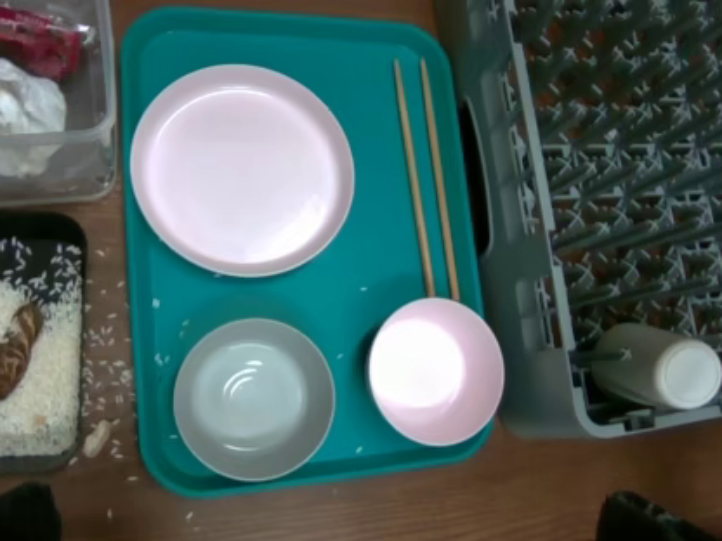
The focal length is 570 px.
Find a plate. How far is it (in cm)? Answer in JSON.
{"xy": [242, 149], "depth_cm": 48.7}
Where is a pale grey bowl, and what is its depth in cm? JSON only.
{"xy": [252, 387], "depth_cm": 45.5}
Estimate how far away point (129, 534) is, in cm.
42.8
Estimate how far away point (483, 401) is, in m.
0.475
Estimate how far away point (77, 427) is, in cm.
42.8
